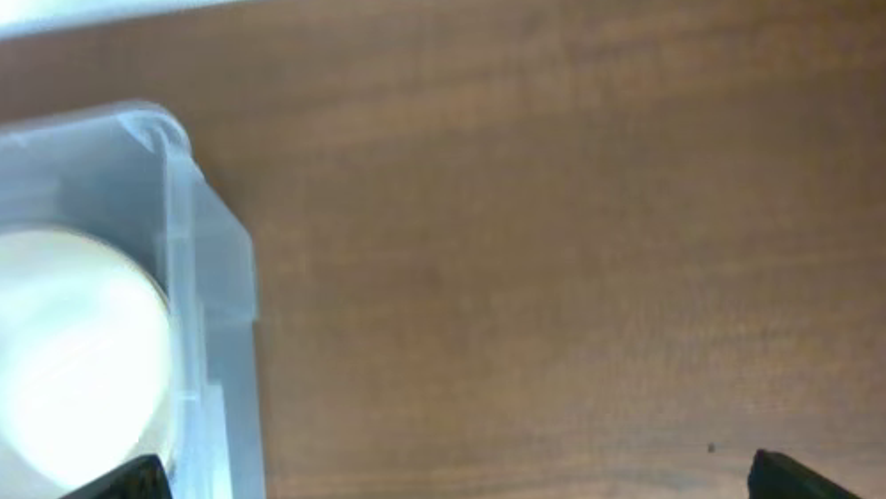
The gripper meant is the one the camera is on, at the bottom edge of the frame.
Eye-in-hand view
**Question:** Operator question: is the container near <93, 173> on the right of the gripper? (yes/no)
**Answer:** No

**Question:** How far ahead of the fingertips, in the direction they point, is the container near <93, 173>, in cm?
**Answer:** Estimated 25.3 cm.

